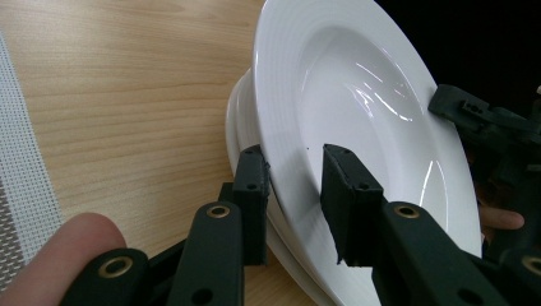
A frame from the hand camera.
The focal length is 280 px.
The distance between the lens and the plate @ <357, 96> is 206 mm.
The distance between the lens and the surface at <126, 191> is 132 mm.
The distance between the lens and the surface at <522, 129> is 199 mm.
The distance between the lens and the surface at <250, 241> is 78 mm.
